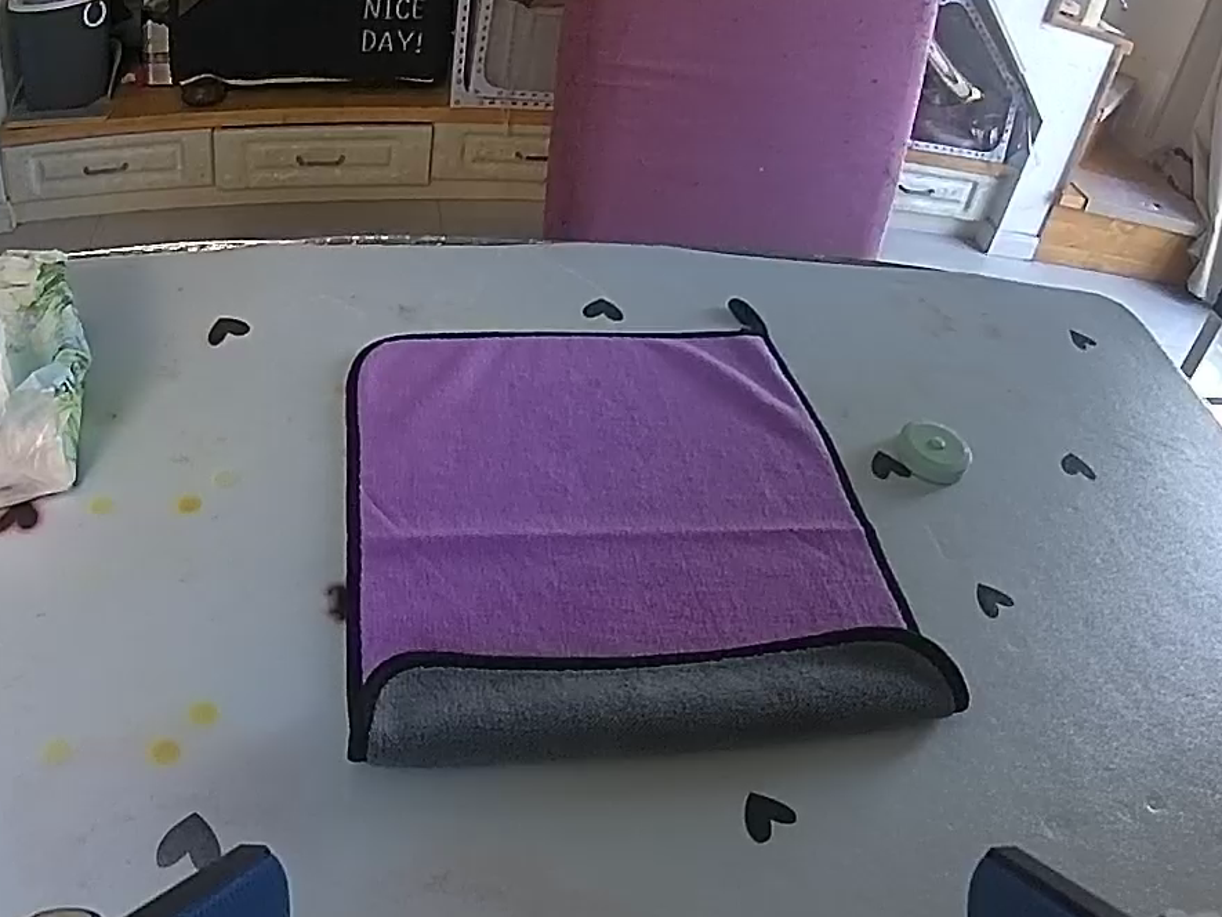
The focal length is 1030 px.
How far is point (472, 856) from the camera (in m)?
0.432
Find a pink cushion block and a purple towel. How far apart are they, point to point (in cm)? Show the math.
Pink cushion block: at (735, 84), depth ≈ 187.4 cm
Purple towel: at (588, 526), depth ≈ 56.3 cm
Difference across the image ≈ 104.6 cm
Depth difference = 187.4 - 56.3 = 131.1 cm
Distance = sqrt(difference across the image^2 + depth difference^2) = sqrt(104.6^2 + 131.1^2) = 167.7 cm
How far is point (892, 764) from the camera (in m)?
0.499
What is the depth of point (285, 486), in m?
0.552
